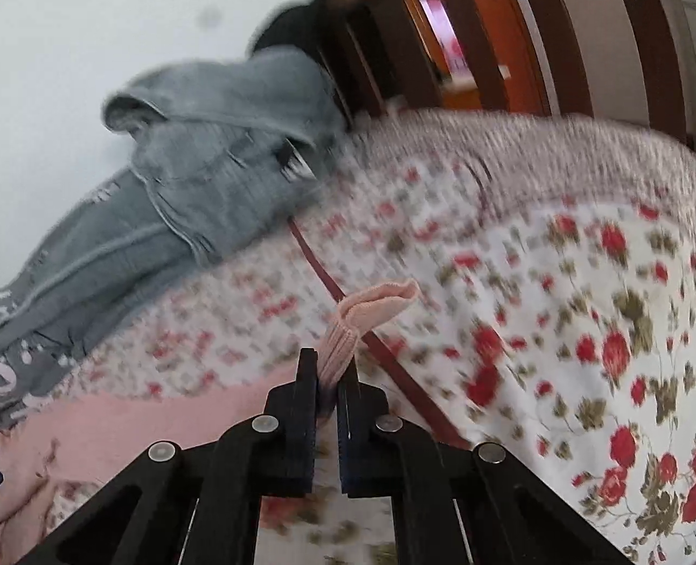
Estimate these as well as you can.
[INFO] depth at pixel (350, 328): 10.9 cm
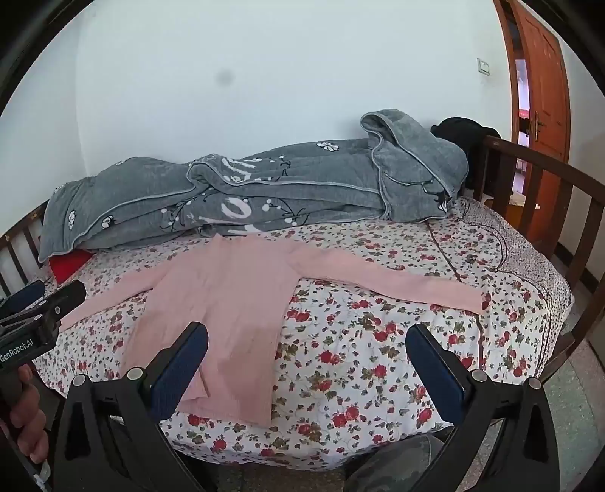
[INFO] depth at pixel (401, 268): 48.4 cm
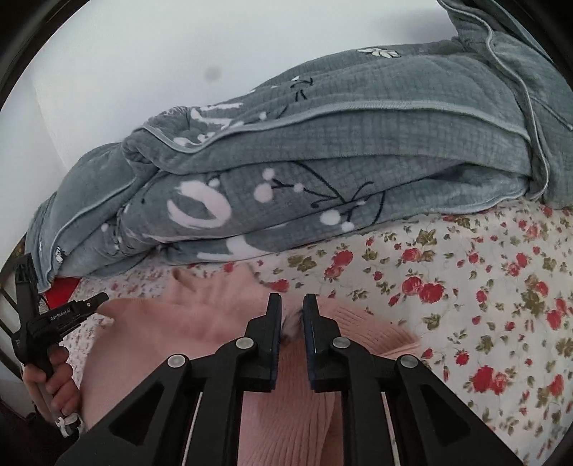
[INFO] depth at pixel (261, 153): 22.3 cm
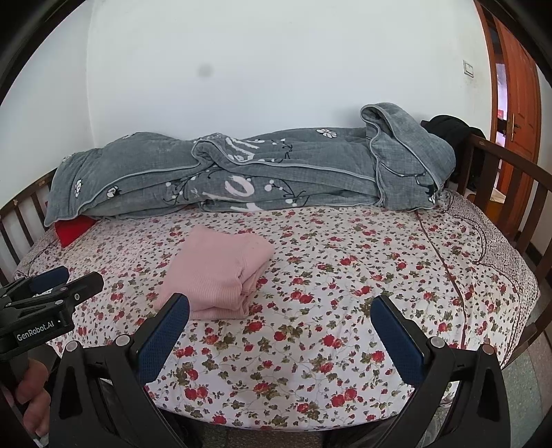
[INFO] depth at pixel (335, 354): 27.9 cm
